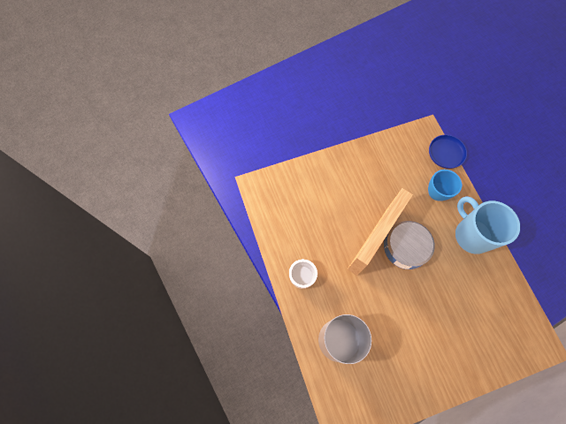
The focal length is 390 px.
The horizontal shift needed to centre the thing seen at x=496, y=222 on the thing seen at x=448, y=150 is 0.18 m.
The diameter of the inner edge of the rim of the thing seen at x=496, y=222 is 0.07 m.
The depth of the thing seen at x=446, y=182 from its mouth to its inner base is 0.04 m.
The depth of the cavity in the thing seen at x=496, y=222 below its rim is 0.08 m.
